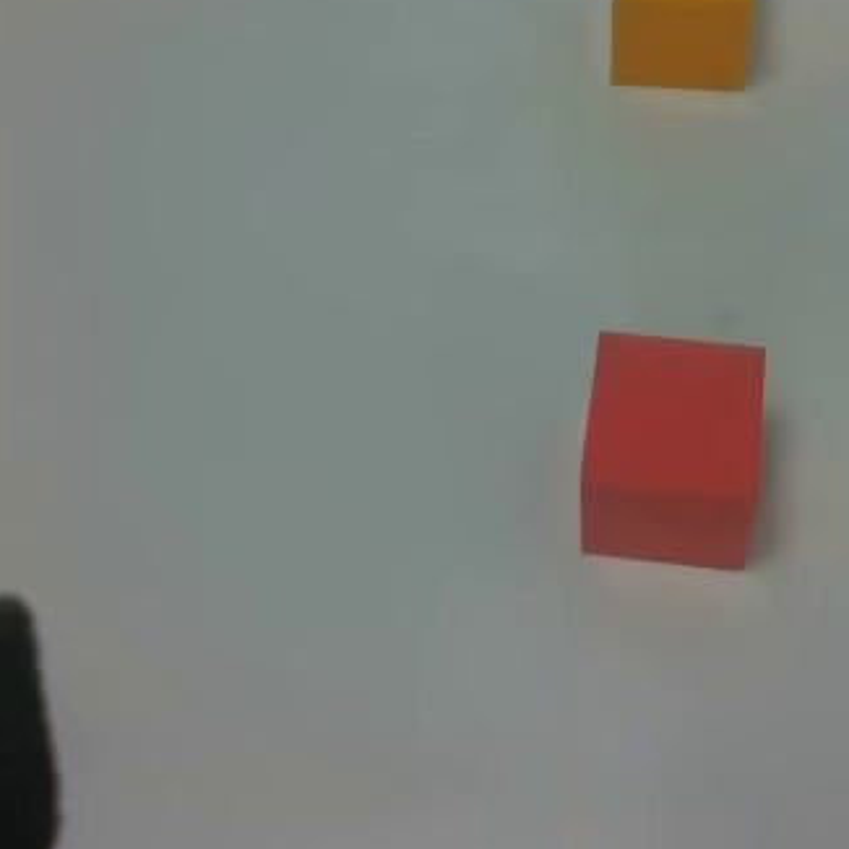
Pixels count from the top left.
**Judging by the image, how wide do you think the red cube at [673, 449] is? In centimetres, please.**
3.7 centimetres

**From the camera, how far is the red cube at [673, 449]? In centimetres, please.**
33.2 centimetres

